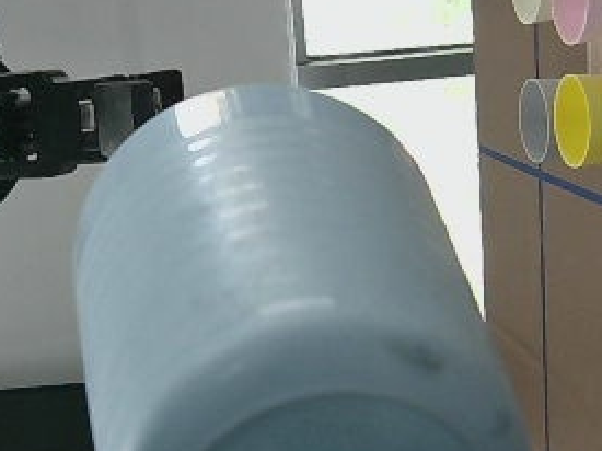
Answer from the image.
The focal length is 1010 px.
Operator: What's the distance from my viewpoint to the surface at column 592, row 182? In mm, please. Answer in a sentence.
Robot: Along the camera's viewing axis, the surface at column 592, row 182 is 1039 millimetres out.
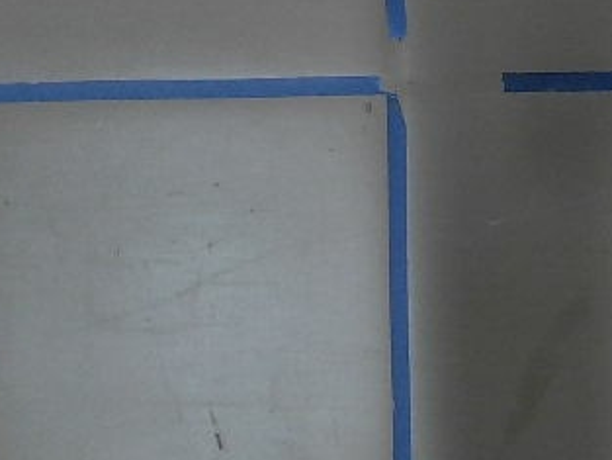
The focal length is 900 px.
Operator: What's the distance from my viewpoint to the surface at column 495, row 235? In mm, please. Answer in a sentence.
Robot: Along the camera's viewing axis, the surface at column 495, row 235 is 480 millimetres out.
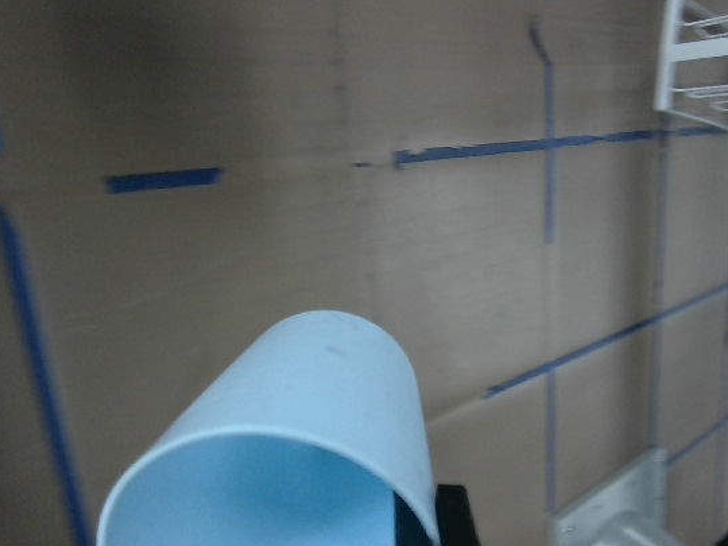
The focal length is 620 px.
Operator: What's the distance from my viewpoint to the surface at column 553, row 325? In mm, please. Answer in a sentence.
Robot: Along the camera's viewing axis, the surface at column 553, row 325 is 678 millimetres out.
